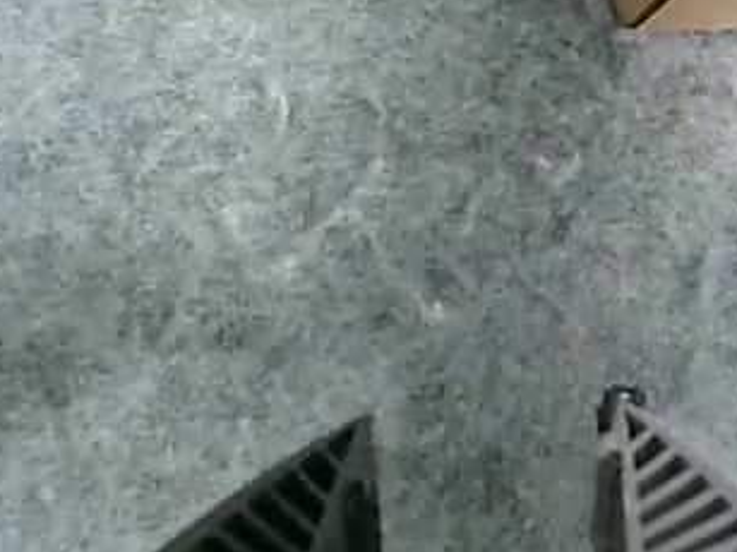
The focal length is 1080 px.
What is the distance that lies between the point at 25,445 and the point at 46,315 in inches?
0.85

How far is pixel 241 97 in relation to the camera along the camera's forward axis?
0.676 feet

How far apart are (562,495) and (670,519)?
95 millimetres

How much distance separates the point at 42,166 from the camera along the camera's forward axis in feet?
0.626

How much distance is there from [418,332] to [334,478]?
82 millimetres

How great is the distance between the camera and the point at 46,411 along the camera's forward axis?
0.179m

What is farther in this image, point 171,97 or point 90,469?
point 171,97

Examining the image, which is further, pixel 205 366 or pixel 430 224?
pixel 430 224

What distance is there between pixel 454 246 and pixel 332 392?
0.126 ft

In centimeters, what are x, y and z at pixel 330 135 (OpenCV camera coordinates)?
(-0.7, -2.7, 20.9)

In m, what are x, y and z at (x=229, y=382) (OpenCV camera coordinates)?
(-0.024, 0.018, 0.188)

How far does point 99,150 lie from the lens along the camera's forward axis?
0.195 metres

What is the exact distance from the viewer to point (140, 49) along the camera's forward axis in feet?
0.667

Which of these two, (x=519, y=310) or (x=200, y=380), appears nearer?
(x=200, y=380)

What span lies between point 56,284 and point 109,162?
0.080 feet

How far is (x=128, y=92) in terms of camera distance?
20.0cm

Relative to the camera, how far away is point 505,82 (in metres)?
0.224

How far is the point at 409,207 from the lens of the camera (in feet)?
0.683

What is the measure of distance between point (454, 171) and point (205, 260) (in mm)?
53

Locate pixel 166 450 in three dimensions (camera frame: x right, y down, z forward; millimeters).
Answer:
(-33, 29, 182)

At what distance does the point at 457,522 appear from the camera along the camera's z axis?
19.1 cm
